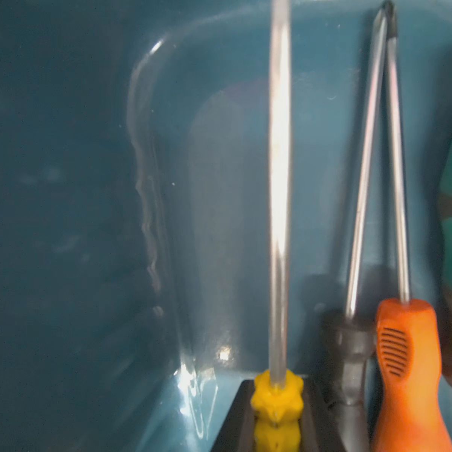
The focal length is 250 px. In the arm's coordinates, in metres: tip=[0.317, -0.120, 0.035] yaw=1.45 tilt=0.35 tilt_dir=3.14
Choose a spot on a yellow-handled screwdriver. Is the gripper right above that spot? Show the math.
Yellow-handled screwdriver: at (278, 407)
Spot straight below the gripper: (263, 383)
Offset right in the picture ≈ 0.005 m
Offset up in the picture ≈ 0.008 m, ignoring height (the point only appears below the landing spot because of the viewpoint)
Picture right, in the arm's axes = (cos(yaw), sin(yaw)) = (cos(1.45), sin(1.45)) = (0.121, 0.993)
Picture up, in the arm's axes = (-sin(yaw), cos(yaw)) = (-0.993, 0.121)
Move = offset right × picture right + offset up × picture up = 0.005 × (0.121, 0.993) + 0.008 × (-0.993, 0.121) = (-0.007, 0.006) m
Goal = tip + move = (0.317, -0.120) + (-0.007, 0.006) = (0.310, -0.114) m
Distance to move = √((-0.007)² + 0.006²) = 0.009 m
Lined up (within 0.02 m)? 0.009 < 0.02, so yes
